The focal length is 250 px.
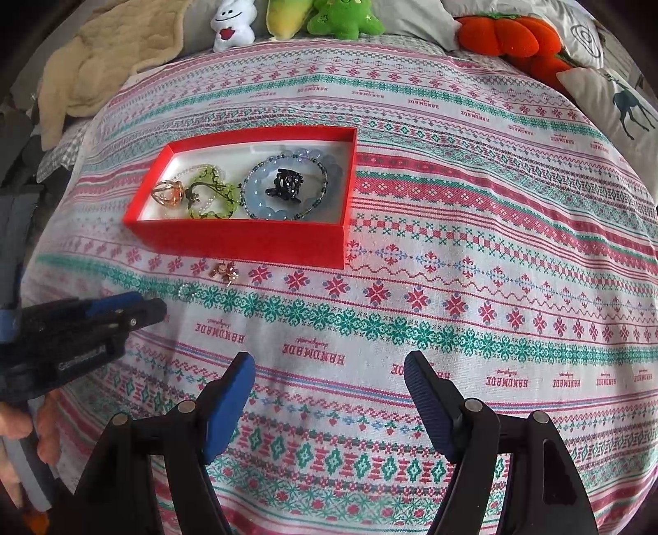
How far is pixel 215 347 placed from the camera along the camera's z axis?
0.167 metres

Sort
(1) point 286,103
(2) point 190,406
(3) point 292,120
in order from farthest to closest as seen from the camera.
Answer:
(1) point 286,103
(3) point 292,120
(2) point 190,406

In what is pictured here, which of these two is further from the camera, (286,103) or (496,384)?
(286,103)

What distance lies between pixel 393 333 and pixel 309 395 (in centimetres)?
6.8

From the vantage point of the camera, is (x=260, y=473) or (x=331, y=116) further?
(x=331, y=116)

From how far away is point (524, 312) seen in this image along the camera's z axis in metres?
0.157

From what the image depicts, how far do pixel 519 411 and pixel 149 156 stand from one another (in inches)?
18.62

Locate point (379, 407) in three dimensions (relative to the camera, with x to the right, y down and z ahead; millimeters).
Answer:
(31, 75, 146)

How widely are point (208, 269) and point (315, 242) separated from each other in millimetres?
99

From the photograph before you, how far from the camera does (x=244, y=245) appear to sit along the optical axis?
0.164 m

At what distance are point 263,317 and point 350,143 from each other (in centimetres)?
14.2

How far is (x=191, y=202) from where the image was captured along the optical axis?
0.530ft

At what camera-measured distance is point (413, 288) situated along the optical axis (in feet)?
0.556

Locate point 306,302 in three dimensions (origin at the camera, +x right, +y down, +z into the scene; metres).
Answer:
(-0.016, 0.009, 0.174)

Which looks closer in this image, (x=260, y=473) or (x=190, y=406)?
(x=190, y=406)

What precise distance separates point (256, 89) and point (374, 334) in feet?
1.175

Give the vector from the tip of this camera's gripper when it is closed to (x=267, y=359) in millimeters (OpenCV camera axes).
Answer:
(-43, 11, 33)

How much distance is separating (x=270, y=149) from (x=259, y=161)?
0.045ft

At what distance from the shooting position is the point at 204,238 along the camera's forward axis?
0.161 m

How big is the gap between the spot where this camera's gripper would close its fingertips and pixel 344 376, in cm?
3.2

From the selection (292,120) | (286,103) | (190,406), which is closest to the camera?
(190,406)

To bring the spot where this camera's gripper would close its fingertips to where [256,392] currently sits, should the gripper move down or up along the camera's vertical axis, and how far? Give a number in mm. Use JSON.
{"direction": "down", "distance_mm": 33}

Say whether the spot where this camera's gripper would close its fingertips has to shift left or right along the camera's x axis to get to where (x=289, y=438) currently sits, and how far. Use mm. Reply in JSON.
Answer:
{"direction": "left", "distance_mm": 26}

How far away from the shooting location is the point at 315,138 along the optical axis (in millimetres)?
171

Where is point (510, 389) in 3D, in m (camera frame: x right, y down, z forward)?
(0.132, 0.073, 0.139)

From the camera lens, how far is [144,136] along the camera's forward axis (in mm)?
240

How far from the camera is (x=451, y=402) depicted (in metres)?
0.073
